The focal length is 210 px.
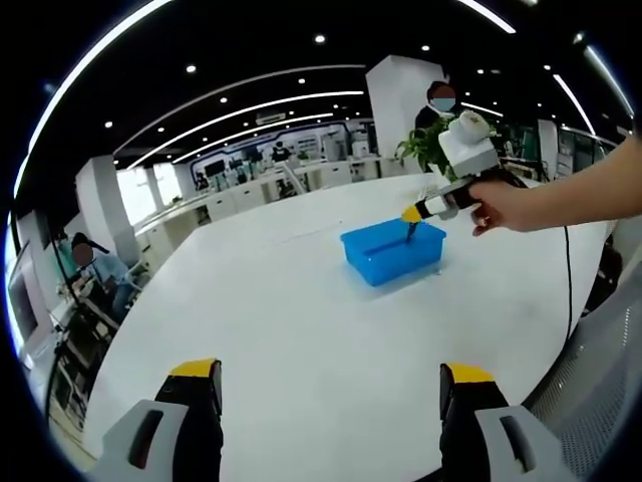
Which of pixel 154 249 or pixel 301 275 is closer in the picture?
pixel 301 275

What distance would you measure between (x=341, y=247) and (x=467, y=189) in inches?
11.99

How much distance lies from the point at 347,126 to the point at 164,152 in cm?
489.2

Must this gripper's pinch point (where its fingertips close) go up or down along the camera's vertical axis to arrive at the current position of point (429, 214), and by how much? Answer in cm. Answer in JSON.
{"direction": "up", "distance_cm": 12.1}

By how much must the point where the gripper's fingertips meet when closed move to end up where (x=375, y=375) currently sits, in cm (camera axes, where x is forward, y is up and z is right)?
(8.7, -6.6, 4.3)

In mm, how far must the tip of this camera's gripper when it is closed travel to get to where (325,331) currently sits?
161

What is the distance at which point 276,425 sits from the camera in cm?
16.3

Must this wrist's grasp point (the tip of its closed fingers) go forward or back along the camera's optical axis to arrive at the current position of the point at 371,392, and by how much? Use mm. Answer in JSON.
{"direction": "forward", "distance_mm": 70}

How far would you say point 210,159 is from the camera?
4.32 metres

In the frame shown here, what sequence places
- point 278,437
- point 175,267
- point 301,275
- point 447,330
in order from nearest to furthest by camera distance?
point 278,437 < point 447,330 < point 301,275 < point 175,267

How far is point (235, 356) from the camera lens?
9.87 inches

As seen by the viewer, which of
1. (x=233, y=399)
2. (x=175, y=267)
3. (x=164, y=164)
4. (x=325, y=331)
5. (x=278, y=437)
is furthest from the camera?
(x=164, y=164)

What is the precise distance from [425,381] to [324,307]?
0.18m

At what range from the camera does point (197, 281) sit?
0.46 m

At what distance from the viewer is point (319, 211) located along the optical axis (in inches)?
29.37

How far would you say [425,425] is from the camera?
138 mm

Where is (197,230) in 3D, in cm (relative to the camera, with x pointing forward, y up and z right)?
(93.6, 15.1, -70.3)

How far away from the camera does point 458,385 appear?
2.71 inches

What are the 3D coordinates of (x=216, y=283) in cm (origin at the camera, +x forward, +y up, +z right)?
(43.2, -5.5, -26.6)

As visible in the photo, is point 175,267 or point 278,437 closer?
point 278,437

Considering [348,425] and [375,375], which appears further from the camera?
[375,375]

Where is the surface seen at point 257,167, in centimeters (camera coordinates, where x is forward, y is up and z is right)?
(461.4, 225.3, -183.4)

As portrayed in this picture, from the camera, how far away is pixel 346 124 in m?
4.51

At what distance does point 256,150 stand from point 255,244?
4.92m

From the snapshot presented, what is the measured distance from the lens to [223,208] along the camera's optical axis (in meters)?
2.42

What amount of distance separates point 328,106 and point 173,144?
4.10 metres
